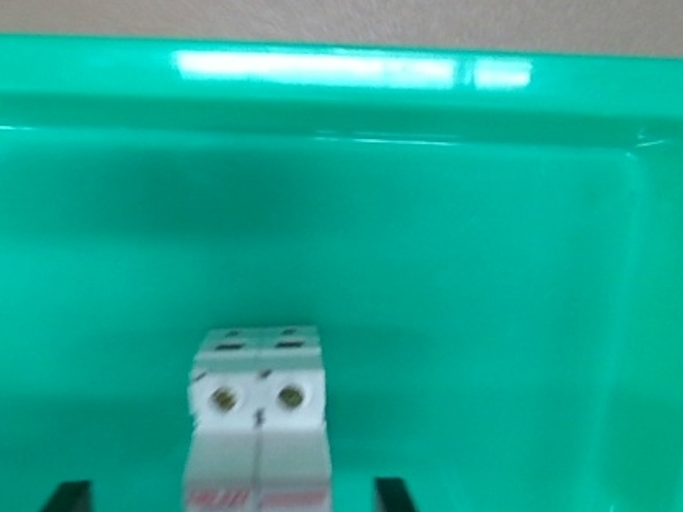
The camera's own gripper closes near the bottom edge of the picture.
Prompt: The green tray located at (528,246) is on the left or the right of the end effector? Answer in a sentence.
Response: For alignment with the green tray located at (528,246), the direction of travel is right.

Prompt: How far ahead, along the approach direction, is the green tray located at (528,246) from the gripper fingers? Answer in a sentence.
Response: Ignoring sideways offset, the green tray located at (528,246) is ahead of the fingertips along the approach axis by 4.0 cm.

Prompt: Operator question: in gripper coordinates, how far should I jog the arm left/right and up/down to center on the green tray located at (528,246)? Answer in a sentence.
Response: Aligning the claw with the green tray located at (528,246) in the gripper's own frame takes 9.1 cm to the right and 6.4 cm up.

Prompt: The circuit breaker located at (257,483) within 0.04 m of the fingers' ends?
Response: yes

